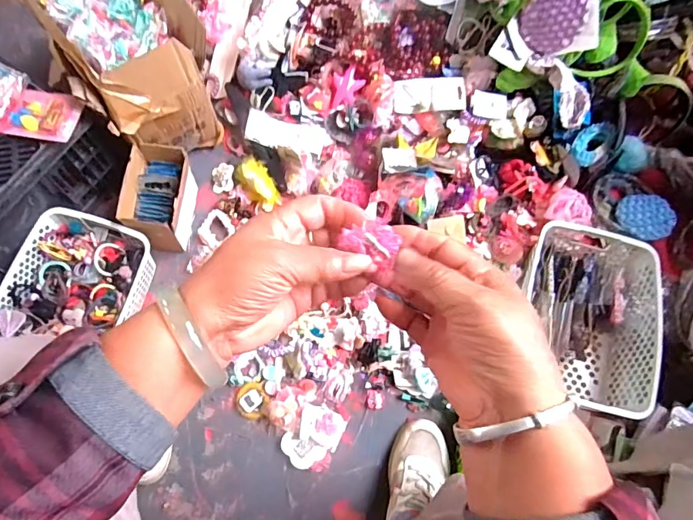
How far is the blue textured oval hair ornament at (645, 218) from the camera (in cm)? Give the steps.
Edges: (614, 218), (677, 218)
True size ≈ 11.8 cm
Apparent size = 677 - 614 = 63 px
Focal length ≈ 450 px
Distance = focal length * true size / apparent size = 450 * 11.8 / 63 = 84.3 cm
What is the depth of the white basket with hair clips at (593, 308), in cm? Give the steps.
Edges: (592, 227), (592, 412)
True size ≈ 30.8 cm
Apparent size = 412 - 227 = 185 px
Distance = focal length * true size / apparent size = 450 * 30.8 / 185 = 74.9 cm
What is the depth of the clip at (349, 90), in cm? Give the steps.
Edges: (349, 66), (349, 105)
True size ≈ 7.4 cm
Apparent size = 105 - 66 = 39 px
Distance = focal length * true size / apparent size = 450 * 7.4 / 39 = 85.4 cm
